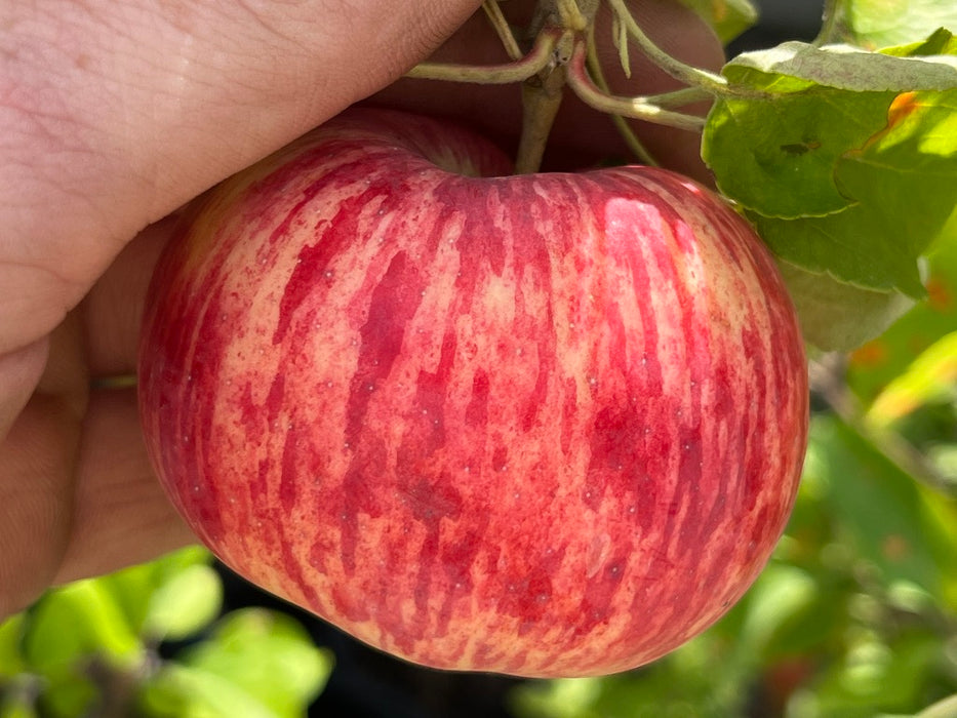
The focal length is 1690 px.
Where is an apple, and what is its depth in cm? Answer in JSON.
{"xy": [478, 397], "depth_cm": 18.9}
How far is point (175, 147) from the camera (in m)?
0.204
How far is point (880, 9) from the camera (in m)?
0.237
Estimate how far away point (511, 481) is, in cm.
18.9
